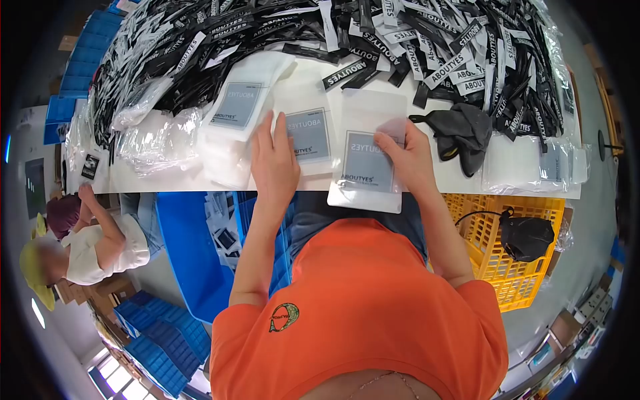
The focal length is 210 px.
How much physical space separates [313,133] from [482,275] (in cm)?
61.5

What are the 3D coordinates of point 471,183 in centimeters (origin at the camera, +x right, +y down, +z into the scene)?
(31.2, -3.5, 33.7)

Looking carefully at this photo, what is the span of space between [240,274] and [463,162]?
48.7 centimetres

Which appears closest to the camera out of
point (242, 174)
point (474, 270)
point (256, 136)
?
point (256, 136)

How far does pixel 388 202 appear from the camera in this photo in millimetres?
322

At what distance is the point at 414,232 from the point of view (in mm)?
453

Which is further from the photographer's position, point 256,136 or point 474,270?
point 474,270

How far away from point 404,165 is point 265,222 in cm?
24.5

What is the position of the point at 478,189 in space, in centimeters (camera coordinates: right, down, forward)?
(33.2, -2.2, 33.5)

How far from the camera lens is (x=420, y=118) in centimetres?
33.3

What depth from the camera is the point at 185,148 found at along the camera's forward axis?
38.4 centimetres

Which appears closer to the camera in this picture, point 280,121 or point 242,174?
point 280,121

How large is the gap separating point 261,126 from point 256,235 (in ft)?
0.619

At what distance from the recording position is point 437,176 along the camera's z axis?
1.147ft

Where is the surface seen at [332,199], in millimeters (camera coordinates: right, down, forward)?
(21, -2, 333)

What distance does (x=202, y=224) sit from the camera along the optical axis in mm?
894

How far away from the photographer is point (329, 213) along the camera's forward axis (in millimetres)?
526

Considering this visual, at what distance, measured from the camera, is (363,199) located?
0.329 meters

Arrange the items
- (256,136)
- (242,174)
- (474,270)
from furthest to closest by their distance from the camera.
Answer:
(474,270) → (242,174) → (256,136)

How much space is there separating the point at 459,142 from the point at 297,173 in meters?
0.315

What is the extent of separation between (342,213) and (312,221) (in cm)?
8.2

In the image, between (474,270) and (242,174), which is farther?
(474,270)

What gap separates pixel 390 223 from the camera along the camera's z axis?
46.2 centimetres
